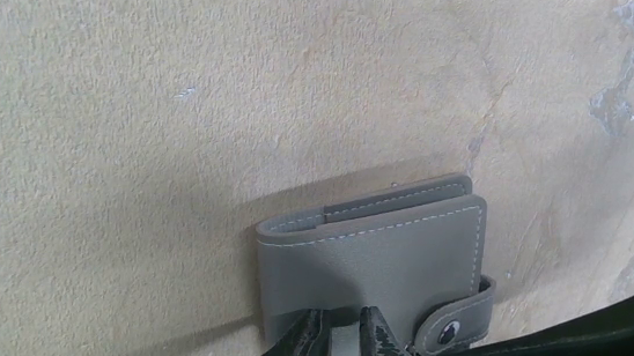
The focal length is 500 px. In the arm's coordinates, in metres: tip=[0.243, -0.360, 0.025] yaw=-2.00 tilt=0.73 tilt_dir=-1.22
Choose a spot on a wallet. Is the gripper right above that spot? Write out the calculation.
Wallet: at (381, 250)
Going straight down, the gripper lands at: (339, 315)
Offset right in the picture ≈ 0.013 m
Offset up in the picture ≈ 0.019 m
Picture right, in the arm's axes = (cos(yaw), sin(yaw)) = (cos(-2.00), sin(-2.00)) = (-0.416, -0.909)
Picture up, in the arm's axes = (-sin(yaw), cos(yaw)) = (0.909, -0.416)
Move = offset right × picture right + offset up × picture up = 0.013 × (-0.416, -0.909) + 0.019 × (0.909, -0.416) = (0.012, -0.020) m
New position = tip + move = (0.243, -0.360) + (0.012, -0.020) = (0.255, -0.380) m
Distance to move = √(0.012² + (-0.020)²) = 0.023 m
Lined up (within 0.02 m)? 0.023 ≥ 0.02, so no
